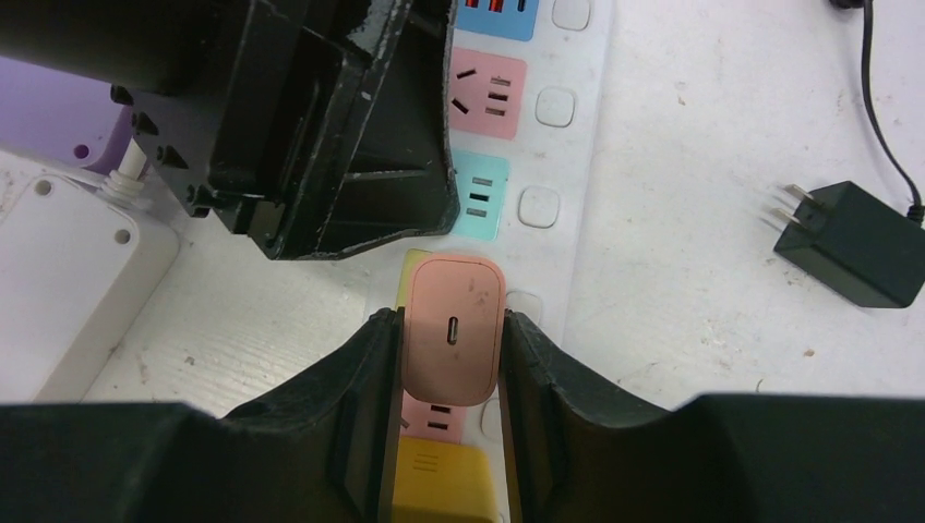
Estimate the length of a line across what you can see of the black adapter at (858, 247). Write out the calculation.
Actual size ≈ 4.1 cm
Opposite edges: (832, 289), (886, 205)
Apparent size = √((886 - 832)² + (289 - 205)²) = 100 px
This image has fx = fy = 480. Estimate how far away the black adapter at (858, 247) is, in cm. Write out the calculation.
Distance from the camera = focal length · actual size / apparent size = 480 · 4.1 / 100 = 19.7 cm
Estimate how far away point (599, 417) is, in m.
0.06
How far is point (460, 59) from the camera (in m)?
0.19
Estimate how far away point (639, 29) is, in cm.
22.6
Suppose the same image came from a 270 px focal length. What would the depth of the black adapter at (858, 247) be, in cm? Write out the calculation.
Distance from the camera = focal length · actual size / apparent size = 270 · 4.1 / 100 = 11.1 cm
